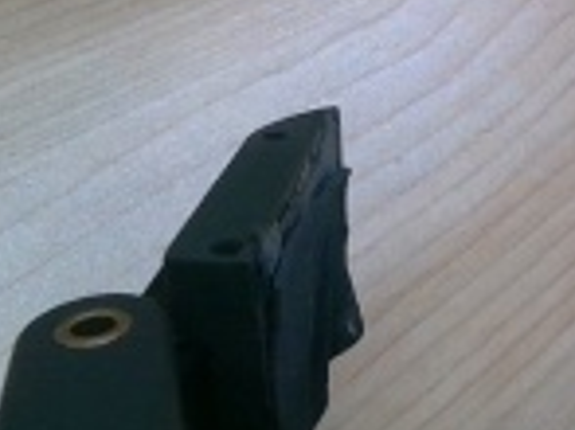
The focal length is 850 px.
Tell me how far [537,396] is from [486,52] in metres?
0.072

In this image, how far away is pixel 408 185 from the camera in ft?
0.537

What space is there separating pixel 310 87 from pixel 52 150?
0.047 metres

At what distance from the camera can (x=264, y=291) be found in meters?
0.075

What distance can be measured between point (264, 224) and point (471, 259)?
92mm

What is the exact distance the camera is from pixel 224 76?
0.163 m

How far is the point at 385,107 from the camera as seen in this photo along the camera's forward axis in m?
0.168

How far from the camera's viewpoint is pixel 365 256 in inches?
6.22

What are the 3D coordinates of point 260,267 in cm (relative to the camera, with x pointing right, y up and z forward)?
(-0.2, -0.4, 7.4)

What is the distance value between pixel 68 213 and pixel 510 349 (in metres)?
0.082

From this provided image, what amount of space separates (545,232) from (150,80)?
3.20 inches

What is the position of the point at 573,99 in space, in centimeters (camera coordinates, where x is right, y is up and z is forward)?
(6.2, 2.5, 17.7)

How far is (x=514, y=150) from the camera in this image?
17.1 centimetres

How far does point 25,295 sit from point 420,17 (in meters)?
0.092

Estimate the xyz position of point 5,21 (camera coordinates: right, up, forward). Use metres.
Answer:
(-0.047, 0.034, 0.158)

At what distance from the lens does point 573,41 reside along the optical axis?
18.2 cm

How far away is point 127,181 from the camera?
0.153 meters

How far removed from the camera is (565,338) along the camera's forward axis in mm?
161
